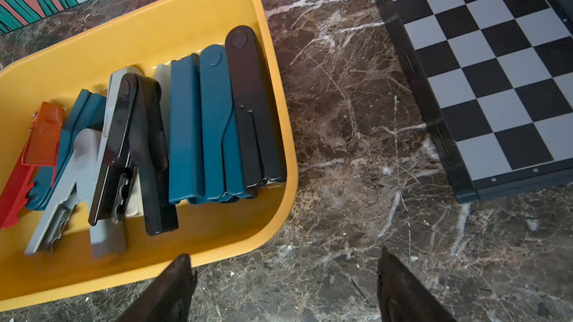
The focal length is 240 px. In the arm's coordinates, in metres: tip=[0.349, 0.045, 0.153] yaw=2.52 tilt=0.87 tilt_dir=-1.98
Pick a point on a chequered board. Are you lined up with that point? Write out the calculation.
Chequered board: at (532, 109)
Going straight down, the gripper lands at: (320, 245)
Gap right in the picture ≈ 0.169 m
Gap up in the picture ≈ 0.094 m
Picture right, in the arm's axes = (cos(yaw), sin(yaw)) = (cos(2.52), sin(2.52)) = (-0.813, 0.582)
Picture up, in the arm's axes = (-sin(yaw), cos(yaw)) = (-0.582, -0.813)
Move = gap right × picture right + gap up × picture up = 0.169 × (-0.813, 0.582) + 0.094 × (-0.582, -0.813) = (-0.192, 0.022) m
New position = tip + move = (0.349, 0.045) + (-0.192, 0.022) = (0.157, 0.067) m
Length of the move = √((-0.192)² + 0.022²) = 0.193 m
Lined up (within 0.02 m)? 0.193 ≥ 0.02, so no
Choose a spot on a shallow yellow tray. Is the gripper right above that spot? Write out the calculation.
Shallow yellow tray: at (22, 276)
Going straight down, the gripper lands at: (320, 245)
Gap right in the picture ≈ -0.315 m
Gap up in the picture ≈ -0.036 m
Picture right, in the arm's axes = (cos(yaw), sin(yaw)) = (cos(2.52), sin(2.52)) = (-0.813, 0.582)
Picture up, in the arm's axes = (-sin(yaw), cos(yaw)) = (-0.582, -0.813)
Move = gap right × picture right + gap up × picture up = -0.315 × (-0.813, 0.582) + (-0.036) × (-0.582, -0.813) = (0.277, -0.154) m
New position = tip + move = (0.349, 0.045) + (0.277, -0.154) = (0.626, -0.109) m
Length of the move = √(0.277² + (-0.154)²) = 0.317 m
Lined up (within 0.02 m)? 0.317 ≥ 0.02, so no
